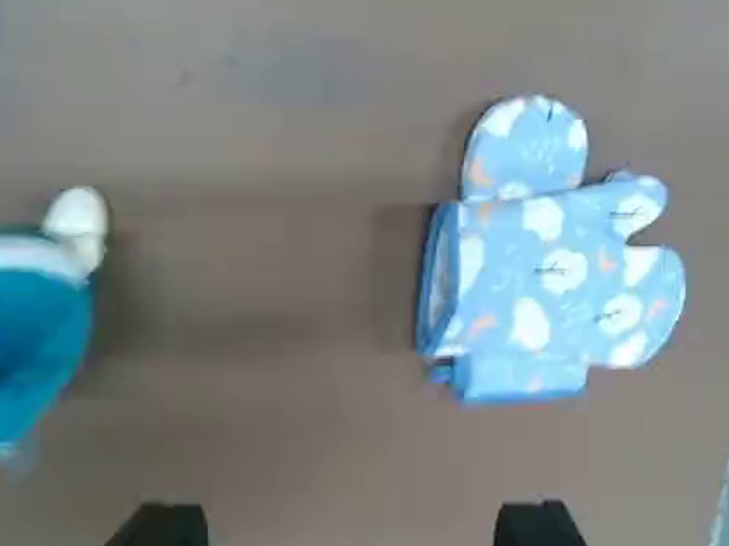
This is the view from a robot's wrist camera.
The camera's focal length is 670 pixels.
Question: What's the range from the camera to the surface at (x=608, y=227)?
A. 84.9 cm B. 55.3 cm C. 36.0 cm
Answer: B

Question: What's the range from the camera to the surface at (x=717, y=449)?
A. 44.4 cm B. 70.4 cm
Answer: B

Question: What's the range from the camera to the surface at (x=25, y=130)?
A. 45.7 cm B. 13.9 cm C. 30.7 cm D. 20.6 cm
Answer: A

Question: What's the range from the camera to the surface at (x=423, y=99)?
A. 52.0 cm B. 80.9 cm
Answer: A

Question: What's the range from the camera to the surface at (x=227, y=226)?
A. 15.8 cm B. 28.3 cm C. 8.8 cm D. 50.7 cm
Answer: D

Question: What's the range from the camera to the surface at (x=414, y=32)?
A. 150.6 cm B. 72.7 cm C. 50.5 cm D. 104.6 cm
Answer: C

